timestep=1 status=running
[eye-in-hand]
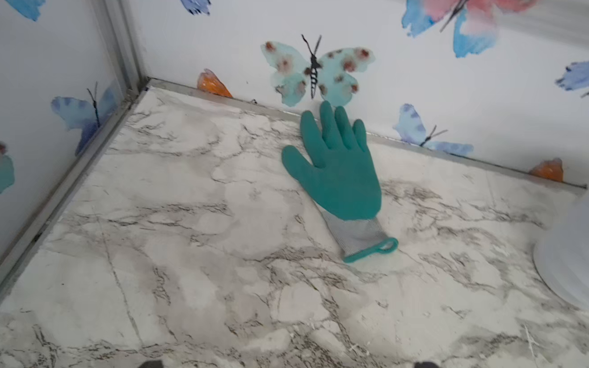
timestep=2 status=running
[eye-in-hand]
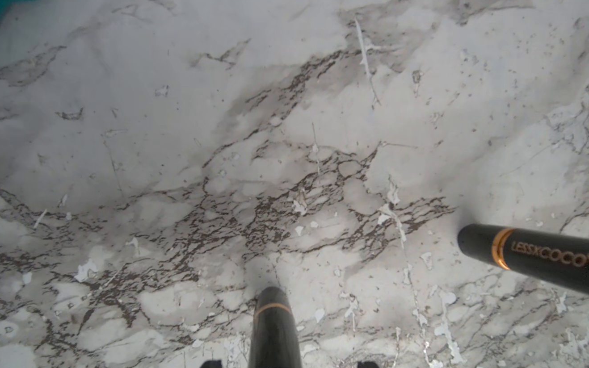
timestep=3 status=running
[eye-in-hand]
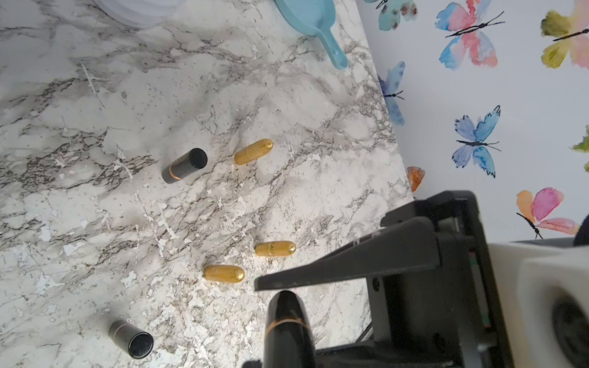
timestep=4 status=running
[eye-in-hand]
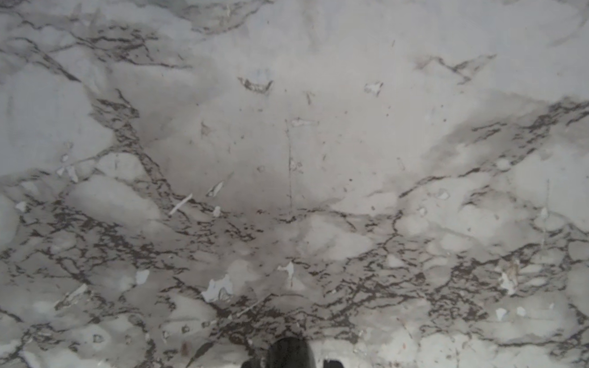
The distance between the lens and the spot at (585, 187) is 131 millimetres.
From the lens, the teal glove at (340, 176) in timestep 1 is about 384 millimetres away.
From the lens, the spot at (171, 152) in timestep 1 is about 380 millimetres away.
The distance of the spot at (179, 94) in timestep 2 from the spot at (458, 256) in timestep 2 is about 180 millimetres.
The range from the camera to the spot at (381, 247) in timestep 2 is 173 millimetres.
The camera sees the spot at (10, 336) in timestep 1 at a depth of 240 millimetres.
